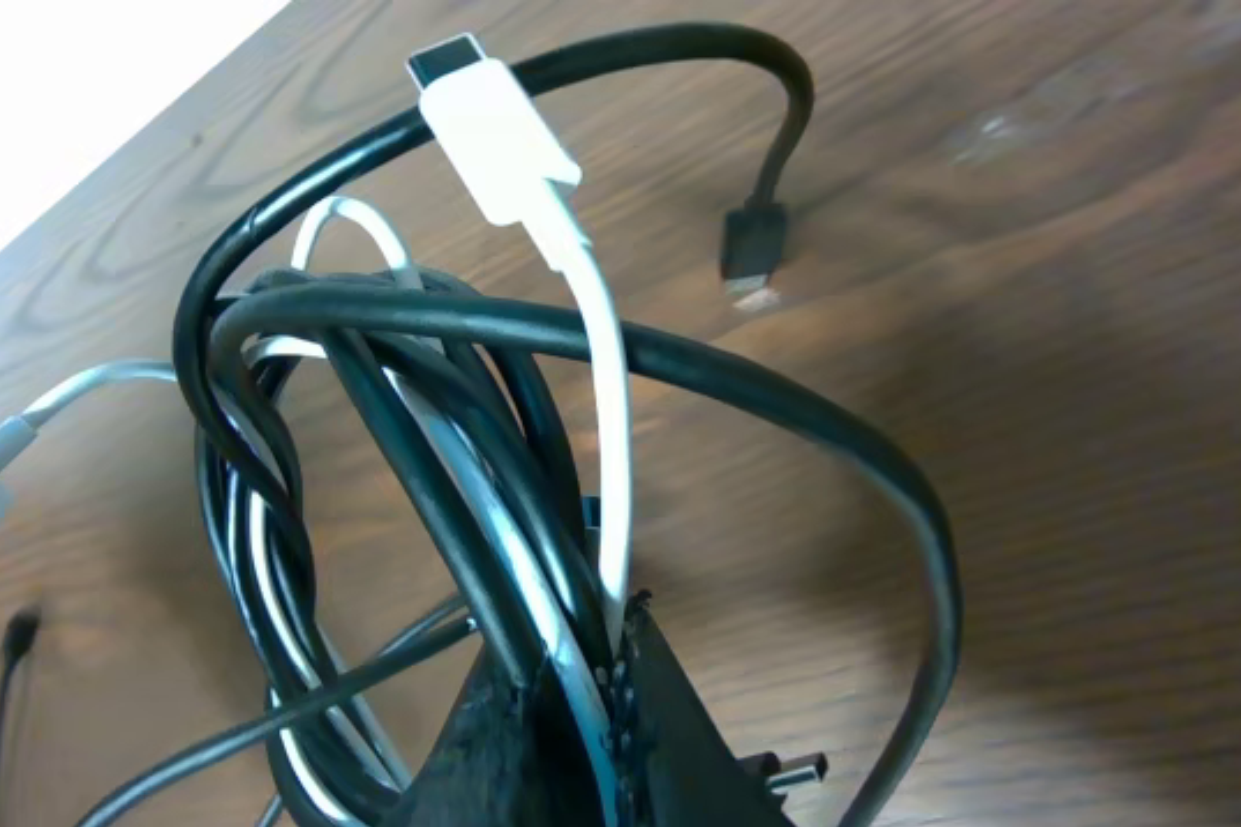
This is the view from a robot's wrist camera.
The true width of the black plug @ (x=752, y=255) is 2 centimetres.
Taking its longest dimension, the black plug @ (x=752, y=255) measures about 3 centimetres.
